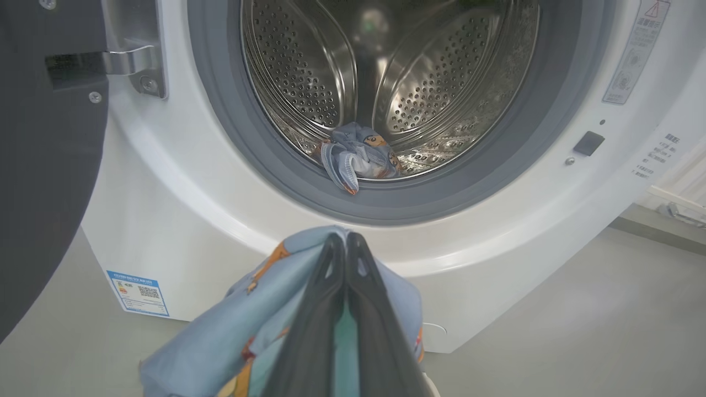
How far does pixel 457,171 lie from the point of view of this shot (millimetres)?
330 millimetres.
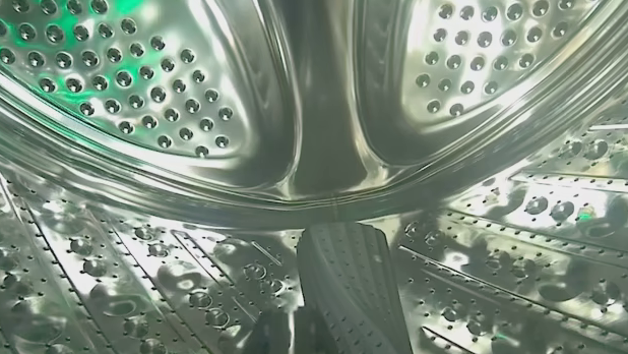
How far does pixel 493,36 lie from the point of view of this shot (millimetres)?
307 millimetres.
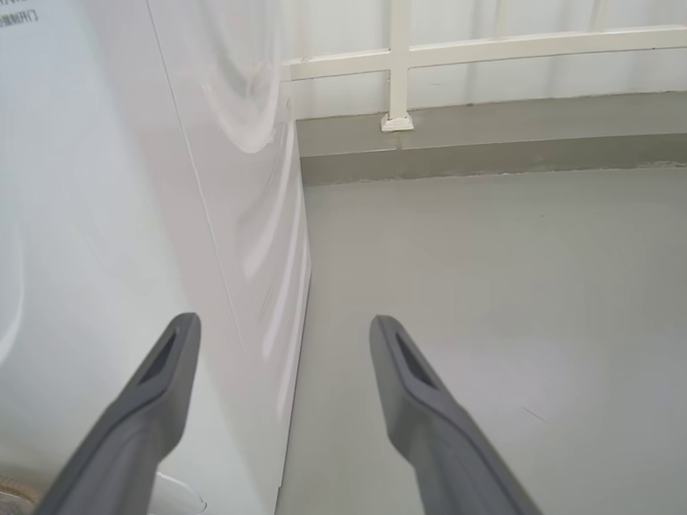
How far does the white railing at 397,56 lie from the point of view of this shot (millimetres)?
991 millimetres.
